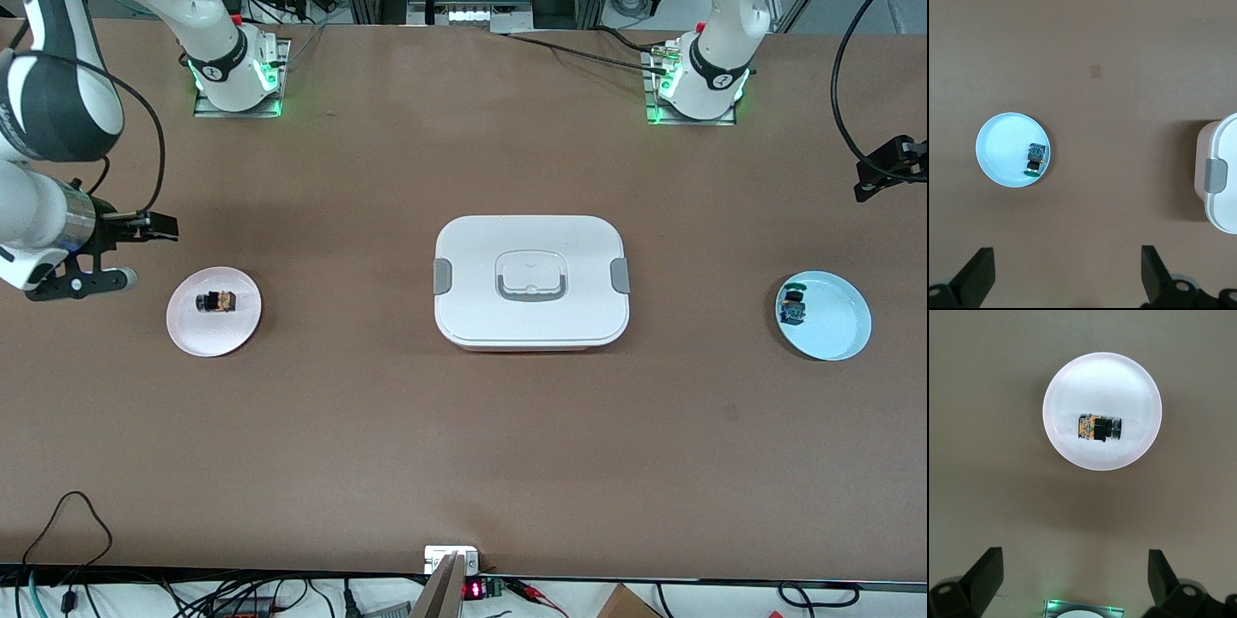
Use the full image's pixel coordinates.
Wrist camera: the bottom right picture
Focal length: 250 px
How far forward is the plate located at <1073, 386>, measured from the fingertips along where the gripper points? 23.7 cm
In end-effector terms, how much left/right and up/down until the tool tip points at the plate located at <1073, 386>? 1.9 cm left, 15.4 cm up
